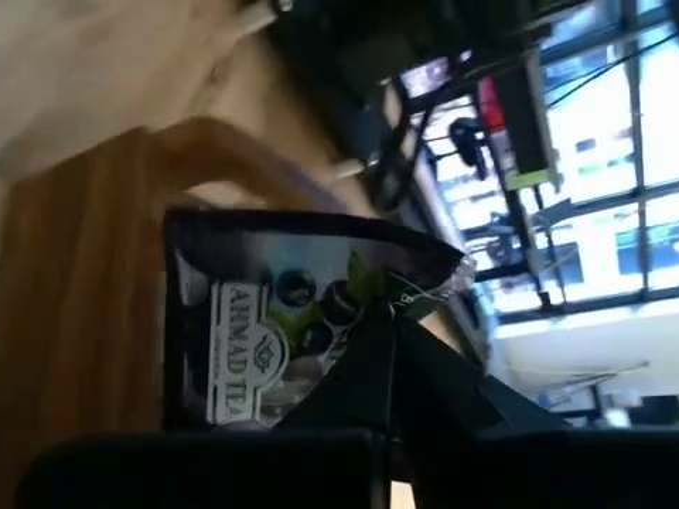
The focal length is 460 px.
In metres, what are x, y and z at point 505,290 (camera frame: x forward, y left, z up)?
(4.814, -1.765, -0.384)

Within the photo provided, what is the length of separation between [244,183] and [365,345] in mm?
67

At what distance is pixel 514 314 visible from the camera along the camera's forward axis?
197.93 inches

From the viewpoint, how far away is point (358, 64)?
28.0 centimetres

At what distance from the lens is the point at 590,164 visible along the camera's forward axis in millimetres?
3683

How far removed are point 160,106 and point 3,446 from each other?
120 mm

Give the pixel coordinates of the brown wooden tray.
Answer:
(79, 284)

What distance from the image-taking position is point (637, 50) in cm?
297.9

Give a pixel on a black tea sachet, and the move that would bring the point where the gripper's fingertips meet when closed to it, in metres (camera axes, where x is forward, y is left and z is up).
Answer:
(263, 340), offset (0.001, 0.032, -0.002)

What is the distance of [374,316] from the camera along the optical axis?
0.364 feet

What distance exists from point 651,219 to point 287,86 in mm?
4593

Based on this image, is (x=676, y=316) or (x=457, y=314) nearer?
(x=457, y=314)

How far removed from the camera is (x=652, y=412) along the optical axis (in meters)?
2.810

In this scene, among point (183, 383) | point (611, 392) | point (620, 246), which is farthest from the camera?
point (620, 246)

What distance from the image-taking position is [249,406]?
10.8 cm

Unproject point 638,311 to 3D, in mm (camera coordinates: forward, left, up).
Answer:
(4581, -3073, -590)

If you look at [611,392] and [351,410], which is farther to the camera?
[611,392]

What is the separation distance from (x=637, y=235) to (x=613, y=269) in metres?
0.473

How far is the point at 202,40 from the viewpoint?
20.5cm
